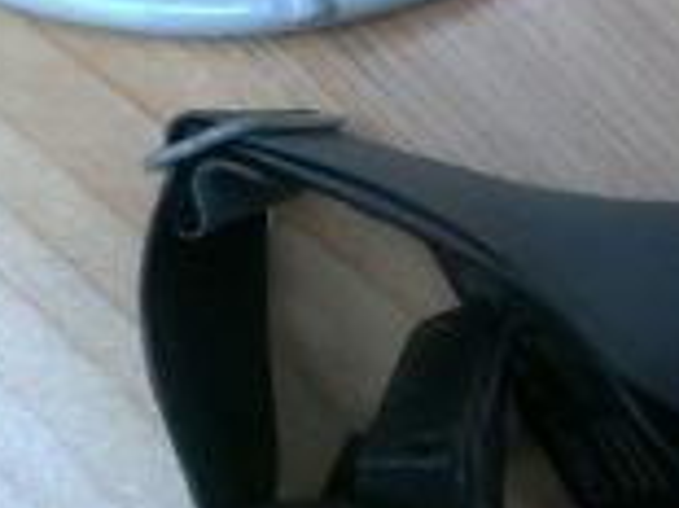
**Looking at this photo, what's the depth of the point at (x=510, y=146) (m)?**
0.118

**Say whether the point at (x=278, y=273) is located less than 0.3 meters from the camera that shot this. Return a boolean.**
True

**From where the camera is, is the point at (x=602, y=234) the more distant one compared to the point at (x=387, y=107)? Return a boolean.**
False

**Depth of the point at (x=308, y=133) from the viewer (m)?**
0.111

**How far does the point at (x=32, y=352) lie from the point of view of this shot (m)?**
0.117

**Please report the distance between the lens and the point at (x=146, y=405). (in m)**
0.115

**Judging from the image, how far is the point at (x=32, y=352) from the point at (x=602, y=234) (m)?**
0.066

